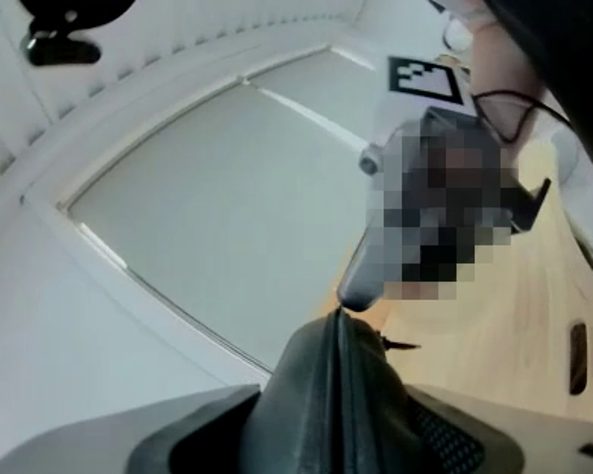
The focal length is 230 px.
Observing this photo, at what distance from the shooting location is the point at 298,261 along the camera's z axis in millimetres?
1151

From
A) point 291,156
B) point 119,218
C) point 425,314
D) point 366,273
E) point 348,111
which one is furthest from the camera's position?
point 348,111

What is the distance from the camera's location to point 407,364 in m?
0.53

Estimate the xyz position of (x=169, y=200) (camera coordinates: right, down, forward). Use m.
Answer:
(-0.716, -0.218, 1.241)

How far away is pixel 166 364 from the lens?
703 millimetres

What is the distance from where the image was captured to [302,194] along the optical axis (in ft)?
4.53

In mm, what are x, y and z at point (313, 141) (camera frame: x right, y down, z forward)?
(111, -710, 1660)

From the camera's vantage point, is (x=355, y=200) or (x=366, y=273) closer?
(x=366, y=273)

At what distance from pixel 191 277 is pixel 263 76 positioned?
2079 mm

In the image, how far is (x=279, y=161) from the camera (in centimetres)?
150.1

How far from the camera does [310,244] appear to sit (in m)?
1.21

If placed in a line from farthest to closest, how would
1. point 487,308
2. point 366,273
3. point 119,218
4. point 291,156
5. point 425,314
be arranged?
point 291,156 → point 119,218 → point 425,314 → point 487,308 → point 366,273

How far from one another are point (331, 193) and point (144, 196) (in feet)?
3.63

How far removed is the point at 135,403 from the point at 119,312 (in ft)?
1.15

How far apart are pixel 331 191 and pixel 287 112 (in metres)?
0.87

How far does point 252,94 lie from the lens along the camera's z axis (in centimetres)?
189.2

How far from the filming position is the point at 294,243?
120.6 centimetres

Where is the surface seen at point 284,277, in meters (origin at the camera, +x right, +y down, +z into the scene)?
(-0.061, 0.197, 1.096)

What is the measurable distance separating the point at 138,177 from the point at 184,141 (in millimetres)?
394

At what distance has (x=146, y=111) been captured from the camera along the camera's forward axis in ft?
4.71

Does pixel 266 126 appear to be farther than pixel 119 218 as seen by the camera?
Yes

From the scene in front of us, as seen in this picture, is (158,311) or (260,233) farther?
(260,233)

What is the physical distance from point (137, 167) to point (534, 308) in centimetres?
189.3
